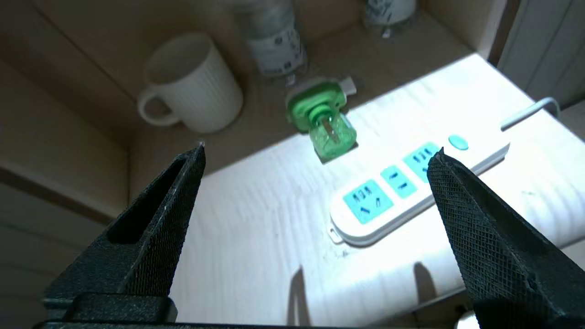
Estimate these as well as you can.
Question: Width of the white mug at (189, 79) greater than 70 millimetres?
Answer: yes

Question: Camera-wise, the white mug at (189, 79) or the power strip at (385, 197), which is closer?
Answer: the power strip

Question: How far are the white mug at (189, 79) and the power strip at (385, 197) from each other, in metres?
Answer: about 0.243 metres

